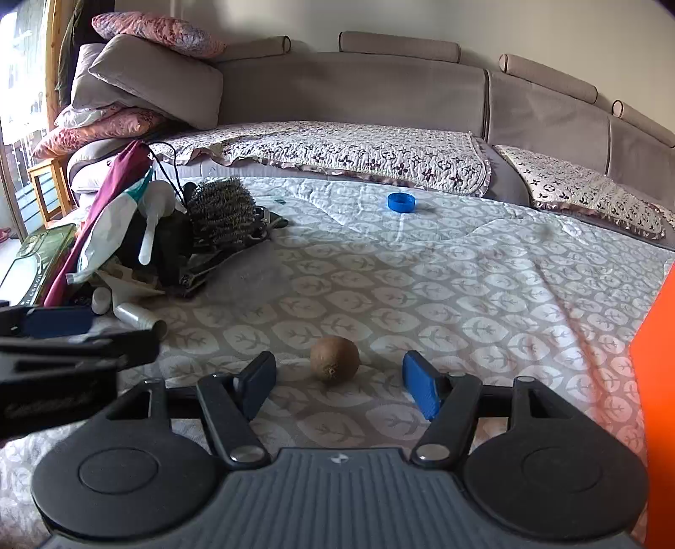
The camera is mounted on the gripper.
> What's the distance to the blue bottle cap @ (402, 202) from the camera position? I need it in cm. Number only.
28.4
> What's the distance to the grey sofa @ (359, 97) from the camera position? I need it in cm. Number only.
108.4
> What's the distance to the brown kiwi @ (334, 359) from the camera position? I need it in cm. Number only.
12.4
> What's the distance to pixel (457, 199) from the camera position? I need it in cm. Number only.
29.6
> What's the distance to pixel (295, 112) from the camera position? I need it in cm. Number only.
113.9
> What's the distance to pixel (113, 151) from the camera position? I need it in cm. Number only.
80.8
